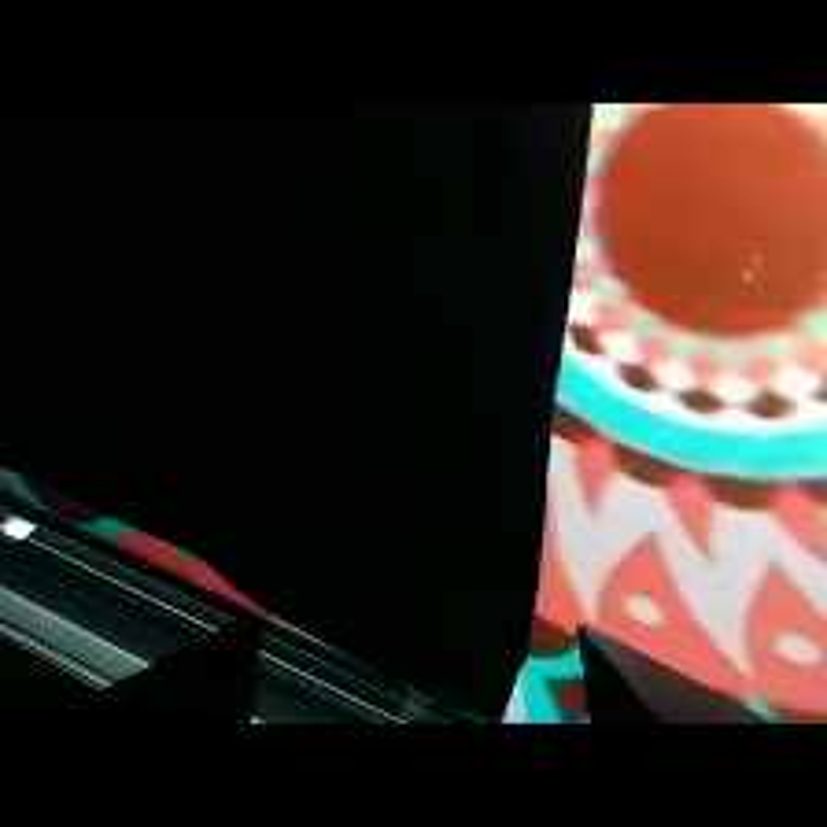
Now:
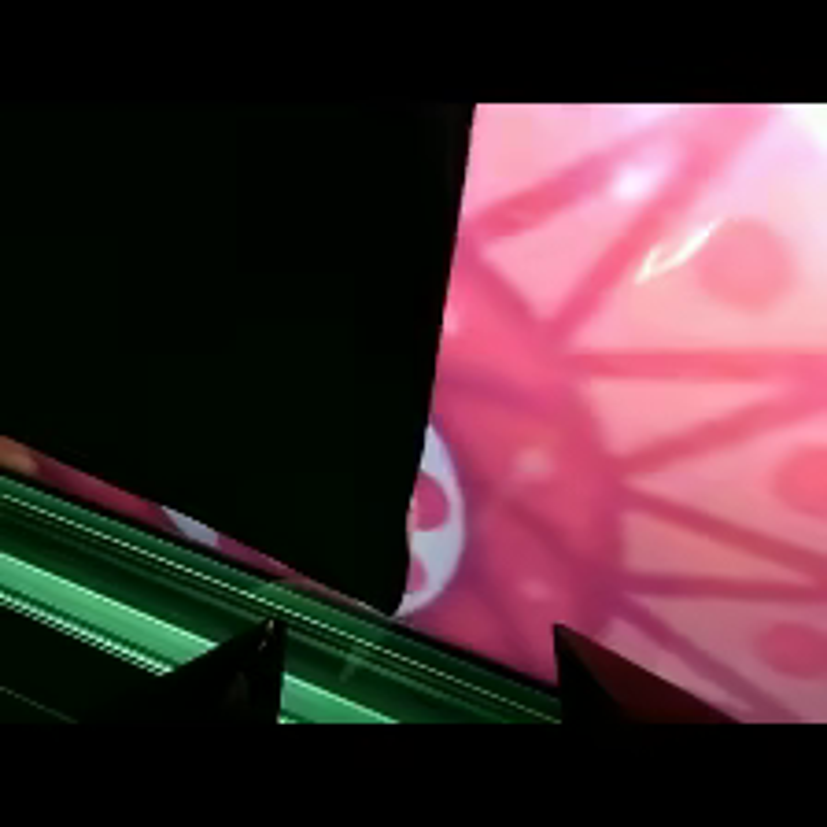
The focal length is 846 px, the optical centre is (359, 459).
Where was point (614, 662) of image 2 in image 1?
on the gripper
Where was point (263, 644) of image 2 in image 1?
on the gripper
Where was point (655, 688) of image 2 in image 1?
on the gripper
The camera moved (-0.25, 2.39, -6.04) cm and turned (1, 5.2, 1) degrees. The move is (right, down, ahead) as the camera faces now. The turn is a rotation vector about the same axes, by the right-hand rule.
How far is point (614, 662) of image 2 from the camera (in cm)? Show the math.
In image 1: it moves with the camera, so can't triangulate
Depth ≈ 17.1 cm
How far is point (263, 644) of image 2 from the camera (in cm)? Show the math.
In image 1: it moves with the camera, so can't triangulate
Depth ≈ 18.1 cm
